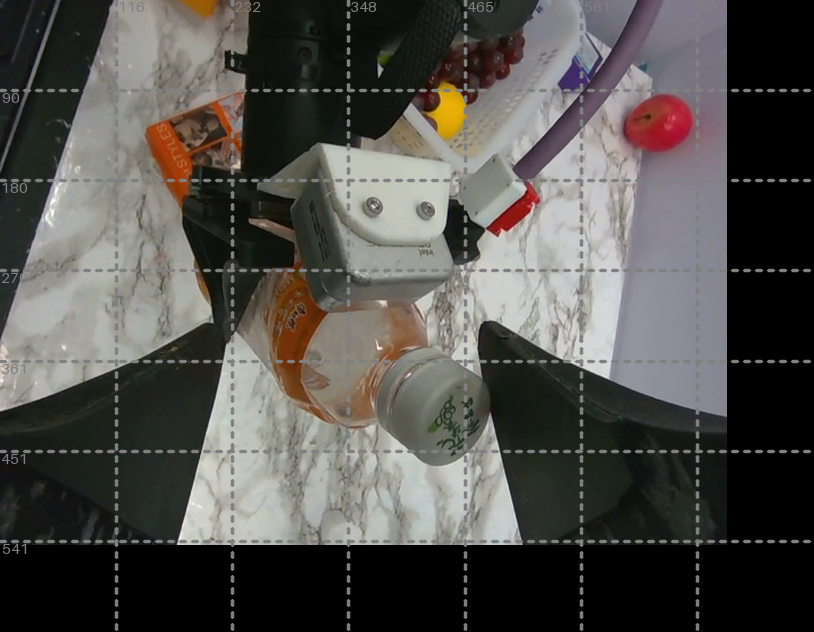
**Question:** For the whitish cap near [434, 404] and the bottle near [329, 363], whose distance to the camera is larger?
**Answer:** the bottle

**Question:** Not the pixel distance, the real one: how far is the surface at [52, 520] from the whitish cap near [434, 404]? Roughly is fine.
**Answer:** 3 inches

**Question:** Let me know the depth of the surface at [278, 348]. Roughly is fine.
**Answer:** 7 inches

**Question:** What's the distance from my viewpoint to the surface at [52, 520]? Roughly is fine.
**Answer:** 3 inches

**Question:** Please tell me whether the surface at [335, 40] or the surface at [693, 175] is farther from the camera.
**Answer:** the surface at [693, 175]

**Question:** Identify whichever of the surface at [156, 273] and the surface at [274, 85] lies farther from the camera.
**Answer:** the surface at [156, 273]

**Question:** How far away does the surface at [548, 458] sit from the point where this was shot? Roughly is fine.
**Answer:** 4 inches

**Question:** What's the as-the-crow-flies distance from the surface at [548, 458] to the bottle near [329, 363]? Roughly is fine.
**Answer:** 4 inches

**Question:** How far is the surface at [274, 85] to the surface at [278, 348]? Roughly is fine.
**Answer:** 4 inches

